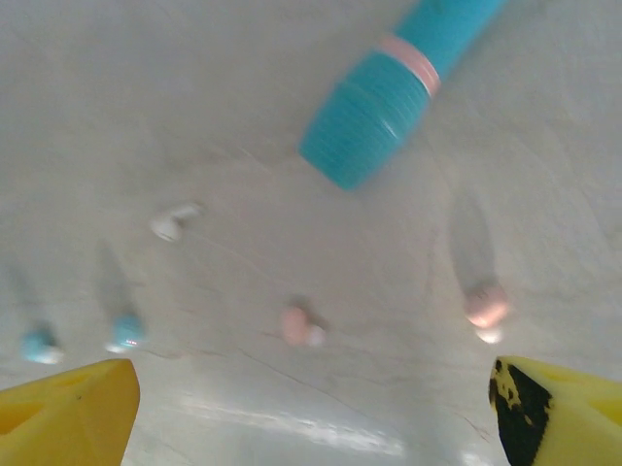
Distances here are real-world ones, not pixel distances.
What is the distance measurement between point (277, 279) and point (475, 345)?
11.5 centimetres

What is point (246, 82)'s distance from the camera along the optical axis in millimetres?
234

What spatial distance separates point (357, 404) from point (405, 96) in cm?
16.7

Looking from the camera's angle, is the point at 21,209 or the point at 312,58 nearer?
the point at 312,58

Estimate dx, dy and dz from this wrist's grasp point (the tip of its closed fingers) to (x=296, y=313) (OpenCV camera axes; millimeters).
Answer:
(-7, 12, 133)

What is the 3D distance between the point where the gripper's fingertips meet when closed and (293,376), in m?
0.143

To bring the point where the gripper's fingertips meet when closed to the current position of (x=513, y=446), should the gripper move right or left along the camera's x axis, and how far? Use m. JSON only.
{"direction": "right", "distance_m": 0.044}

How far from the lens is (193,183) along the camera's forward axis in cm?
24.3

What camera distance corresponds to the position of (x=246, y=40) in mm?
234

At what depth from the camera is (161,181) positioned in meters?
0.249

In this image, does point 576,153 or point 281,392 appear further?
point 281,392

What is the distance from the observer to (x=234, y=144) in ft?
0.774

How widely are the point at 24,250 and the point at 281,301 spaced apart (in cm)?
19.9

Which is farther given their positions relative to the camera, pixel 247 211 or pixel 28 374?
pixel 28 374

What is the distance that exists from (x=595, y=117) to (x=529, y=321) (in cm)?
10.8

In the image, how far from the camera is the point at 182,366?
9.65 inches

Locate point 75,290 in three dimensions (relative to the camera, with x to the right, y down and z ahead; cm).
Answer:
(-16.2, 4.0, 26.6)

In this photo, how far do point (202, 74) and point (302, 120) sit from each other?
7.4 centimetres

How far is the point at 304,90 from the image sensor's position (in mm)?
225

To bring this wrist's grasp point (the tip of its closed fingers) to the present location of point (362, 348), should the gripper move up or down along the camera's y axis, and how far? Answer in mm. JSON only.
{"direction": "down", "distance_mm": 30}

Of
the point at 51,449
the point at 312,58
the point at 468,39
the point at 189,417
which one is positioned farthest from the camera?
the point at 189,417

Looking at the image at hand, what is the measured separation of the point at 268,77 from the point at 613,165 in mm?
190

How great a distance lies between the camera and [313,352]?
224 millimetres

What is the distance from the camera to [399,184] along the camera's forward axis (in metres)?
0.212

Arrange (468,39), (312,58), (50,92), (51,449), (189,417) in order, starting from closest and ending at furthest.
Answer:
(51,449) < (468,39) < (312,58) < (189,417) < (50,92)

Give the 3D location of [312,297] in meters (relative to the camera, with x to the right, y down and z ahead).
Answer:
(0.004, 0.037, 0.224)

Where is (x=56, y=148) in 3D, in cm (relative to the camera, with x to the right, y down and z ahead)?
(-17.8, -6.2, 27.0)
